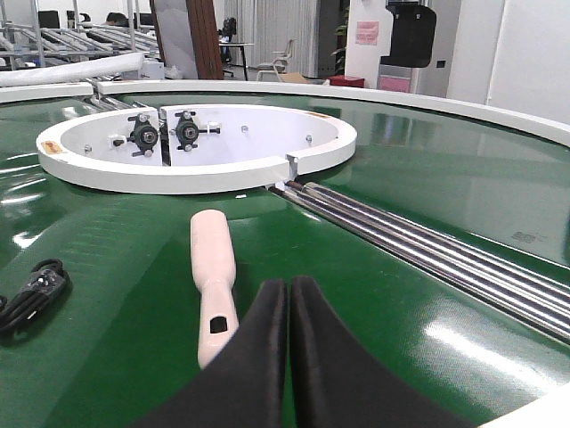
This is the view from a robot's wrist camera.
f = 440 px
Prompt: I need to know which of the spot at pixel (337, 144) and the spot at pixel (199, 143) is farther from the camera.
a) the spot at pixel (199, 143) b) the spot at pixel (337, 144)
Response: a

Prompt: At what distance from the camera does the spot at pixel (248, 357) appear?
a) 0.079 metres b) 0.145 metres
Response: a

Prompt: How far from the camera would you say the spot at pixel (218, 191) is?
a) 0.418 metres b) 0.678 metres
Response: b

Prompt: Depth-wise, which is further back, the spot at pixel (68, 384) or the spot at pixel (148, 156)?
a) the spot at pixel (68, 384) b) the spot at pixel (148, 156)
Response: b

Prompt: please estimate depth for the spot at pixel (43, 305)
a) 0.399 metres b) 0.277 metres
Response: a

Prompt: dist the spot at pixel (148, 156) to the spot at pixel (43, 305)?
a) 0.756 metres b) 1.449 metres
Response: a

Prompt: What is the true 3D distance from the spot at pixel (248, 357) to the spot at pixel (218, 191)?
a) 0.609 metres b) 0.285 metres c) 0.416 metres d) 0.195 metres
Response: a

